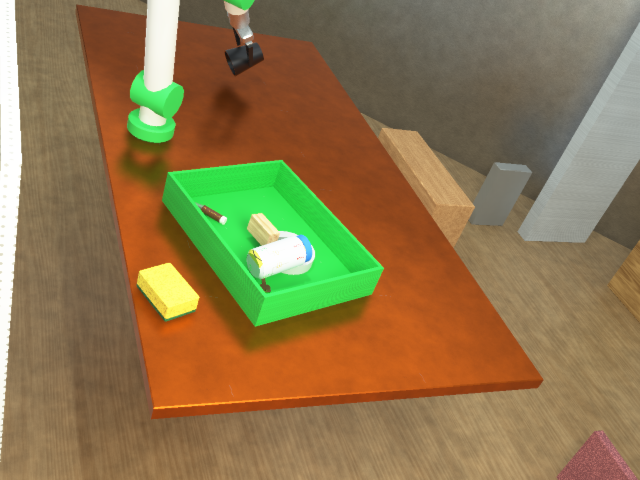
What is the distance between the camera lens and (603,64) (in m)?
3.587

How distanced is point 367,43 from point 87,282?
2276 mm

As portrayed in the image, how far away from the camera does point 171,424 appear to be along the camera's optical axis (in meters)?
2.152

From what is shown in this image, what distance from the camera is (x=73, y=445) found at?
78.77 inches

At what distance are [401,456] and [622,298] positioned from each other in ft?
5.596

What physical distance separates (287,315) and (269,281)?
101 mm

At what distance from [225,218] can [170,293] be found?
30.2 cm

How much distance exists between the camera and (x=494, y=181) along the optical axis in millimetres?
3469

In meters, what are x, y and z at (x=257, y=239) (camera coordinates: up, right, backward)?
(0.001, -0.131, -1.511)

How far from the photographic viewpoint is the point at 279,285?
4.793 ft

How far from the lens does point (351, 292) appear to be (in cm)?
147.8

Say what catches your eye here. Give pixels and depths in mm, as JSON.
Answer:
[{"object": "jar", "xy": [279, 256], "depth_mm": 1414}, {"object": "block", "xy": [262, 229], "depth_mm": 1494}]

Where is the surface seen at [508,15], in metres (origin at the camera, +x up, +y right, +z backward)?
(1.148, 0.964, -3.678)

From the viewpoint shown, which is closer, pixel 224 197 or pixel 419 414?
pixel 224 197

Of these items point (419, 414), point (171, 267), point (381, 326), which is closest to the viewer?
point (171, 267)

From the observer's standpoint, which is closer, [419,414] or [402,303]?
[402,303]

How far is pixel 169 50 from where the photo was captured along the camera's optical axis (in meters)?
1.606

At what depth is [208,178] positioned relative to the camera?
1598mm
